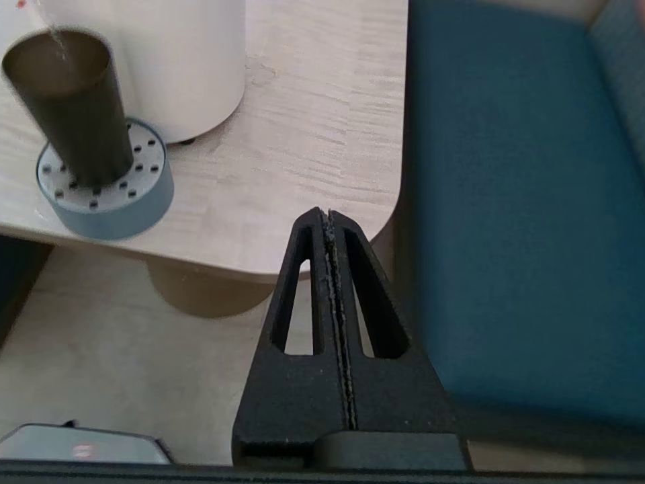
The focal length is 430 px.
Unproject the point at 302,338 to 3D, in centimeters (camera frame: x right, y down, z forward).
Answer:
(-5.7, 25.6, 114.9)

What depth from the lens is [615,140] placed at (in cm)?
104.9

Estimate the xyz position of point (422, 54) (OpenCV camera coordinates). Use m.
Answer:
(0.258, -0.490, 1.154)

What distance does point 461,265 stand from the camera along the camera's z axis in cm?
82.0

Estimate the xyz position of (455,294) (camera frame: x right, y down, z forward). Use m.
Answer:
(0.233, 0.092, 0.786)

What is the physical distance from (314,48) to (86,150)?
384mm

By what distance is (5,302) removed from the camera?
3.135 ft

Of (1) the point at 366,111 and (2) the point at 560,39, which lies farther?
(2) the point at 560,39

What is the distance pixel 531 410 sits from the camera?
28.39 inches

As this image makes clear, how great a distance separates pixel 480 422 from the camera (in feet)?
2.72

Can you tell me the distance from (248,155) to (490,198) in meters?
0.60

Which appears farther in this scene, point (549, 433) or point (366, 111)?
point (549, 433)

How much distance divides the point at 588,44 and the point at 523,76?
277mm

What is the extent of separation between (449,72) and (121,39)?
939 mm

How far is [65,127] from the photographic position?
317mm

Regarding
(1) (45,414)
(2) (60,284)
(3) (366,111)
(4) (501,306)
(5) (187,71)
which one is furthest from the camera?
(2) (60,284)

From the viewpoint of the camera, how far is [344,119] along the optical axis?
54.5 cm

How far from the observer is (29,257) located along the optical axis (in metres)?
1.02

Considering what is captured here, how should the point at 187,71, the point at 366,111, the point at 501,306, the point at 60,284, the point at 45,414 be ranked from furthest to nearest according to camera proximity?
1. the point at 60,284
2. the point at 45,414
3. the point at 501,306
4. the point at 366,111
5. the point at 187,71

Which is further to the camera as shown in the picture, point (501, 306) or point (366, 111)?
point (501, 306)

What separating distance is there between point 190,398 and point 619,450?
35.62 inches

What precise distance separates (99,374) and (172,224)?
76.7 cm

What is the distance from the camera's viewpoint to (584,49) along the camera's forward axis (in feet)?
4.04
